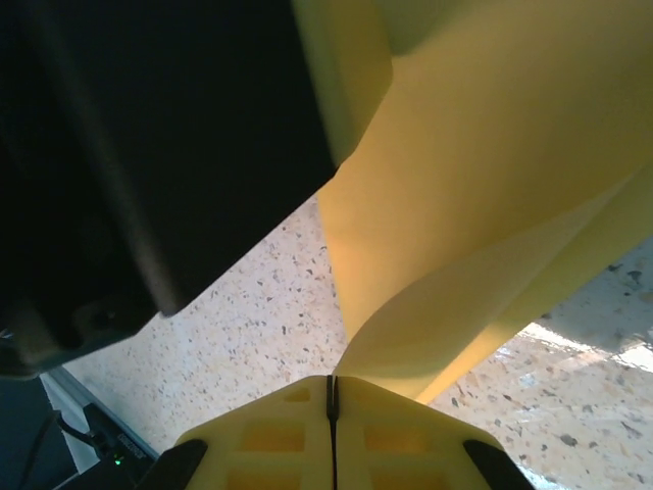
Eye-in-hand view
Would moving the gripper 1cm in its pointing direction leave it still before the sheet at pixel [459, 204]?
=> Yes
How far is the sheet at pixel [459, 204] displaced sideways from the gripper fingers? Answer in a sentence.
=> The left/right displacement of the sheet at pixel [459, 204] relative to the tool tip is 3.2cm right.
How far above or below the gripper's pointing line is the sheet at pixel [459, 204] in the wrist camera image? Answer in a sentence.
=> Seen from the wrist camera, the sheet at pixel [459, 204] sits off the gripper axis vertically, at 3.7cm up.
